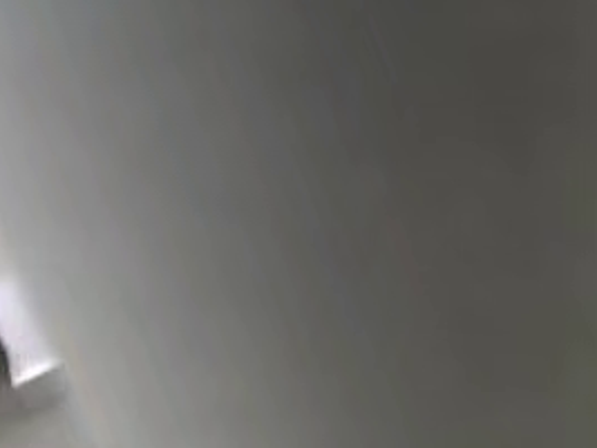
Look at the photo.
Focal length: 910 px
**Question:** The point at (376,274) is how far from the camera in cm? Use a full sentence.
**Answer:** The distance between the camera and the point at (376,274) comes out to 4.8 centimeters.

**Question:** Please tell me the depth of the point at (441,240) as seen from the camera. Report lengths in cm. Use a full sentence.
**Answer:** The point at (441,240) is at a depth of 4.6 centimeters.

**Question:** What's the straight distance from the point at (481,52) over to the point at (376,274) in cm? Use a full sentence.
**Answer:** From the point at (481,52) to the point at (376,274) it is 1.3 centimeters.

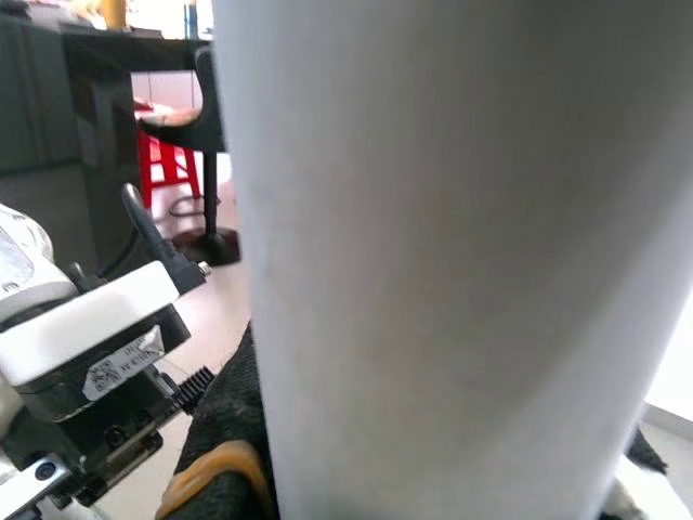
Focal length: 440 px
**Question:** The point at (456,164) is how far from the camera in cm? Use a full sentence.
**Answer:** The distance between the camera and the point at (456,164) comes out to 4.0 centimeters.

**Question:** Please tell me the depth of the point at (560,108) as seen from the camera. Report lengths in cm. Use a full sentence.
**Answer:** The point at (560,108) is at a depth of 3.8 centimeters.

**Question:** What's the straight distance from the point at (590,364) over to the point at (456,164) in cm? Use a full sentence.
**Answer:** From the point at (590,364) to the point at (456,164) it is 2.9 centimeters.

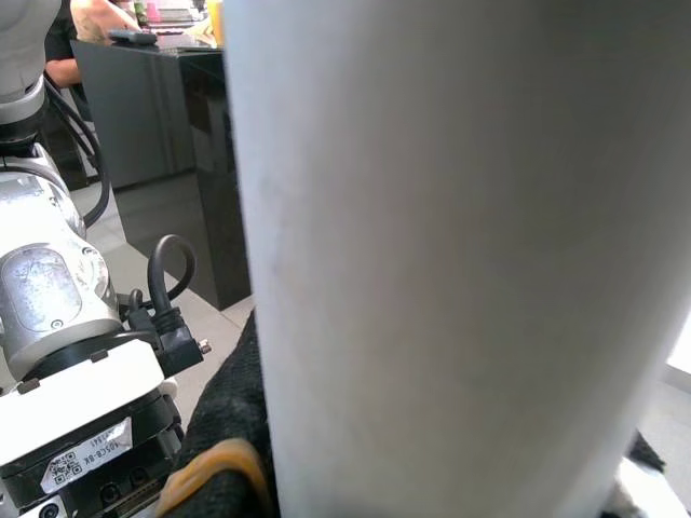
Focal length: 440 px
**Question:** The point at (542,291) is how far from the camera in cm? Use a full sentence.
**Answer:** The distance between the camera and the point at (542,291) comes out to 4.4 centimeters.

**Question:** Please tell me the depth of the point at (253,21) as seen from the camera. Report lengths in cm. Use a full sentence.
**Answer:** The point at (253,21) is at a depth of 4.3 centimeters.

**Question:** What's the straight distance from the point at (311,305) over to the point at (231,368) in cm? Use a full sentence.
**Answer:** From the point at (311,305) to the point at (231,368) it is 3.1 centimeters.

